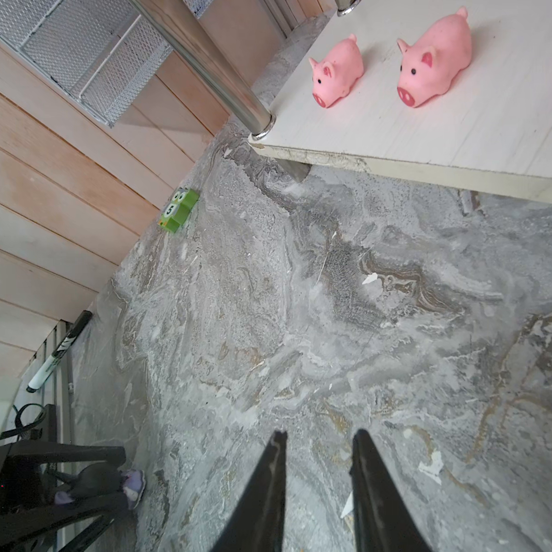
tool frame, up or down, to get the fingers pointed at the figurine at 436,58 up
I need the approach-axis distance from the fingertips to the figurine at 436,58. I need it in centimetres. around 14.0 centimetres
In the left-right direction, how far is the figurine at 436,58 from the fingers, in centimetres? right by 6.2 centimetres
